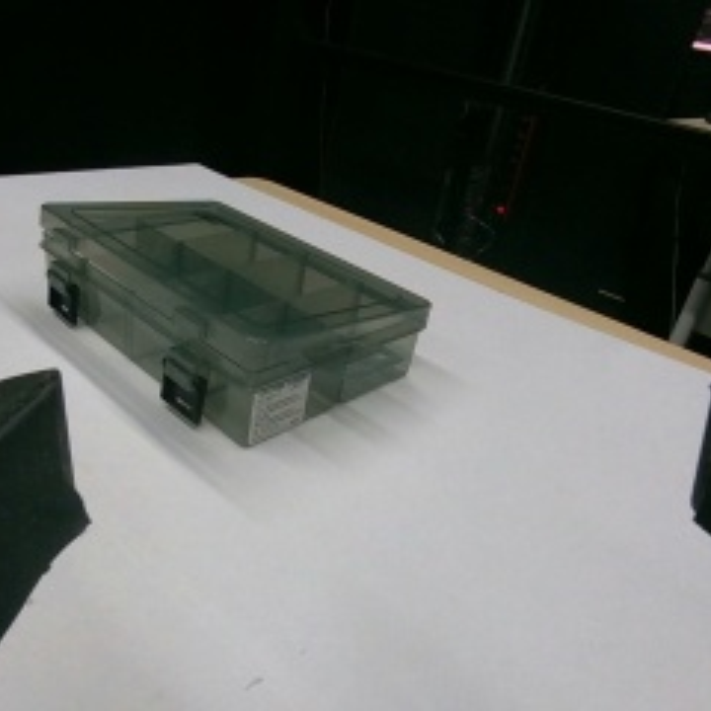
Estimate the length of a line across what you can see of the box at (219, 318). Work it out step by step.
True span ~ 20.5 cm
Opposite edges: (45, 237), (370, 389)
Span in pixels = sqrt((370 - 45)**2 + (389 - 237)**2) = 359 px
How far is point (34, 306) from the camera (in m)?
0.38
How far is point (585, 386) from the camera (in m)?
0.40
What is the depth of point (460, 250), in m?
2.09
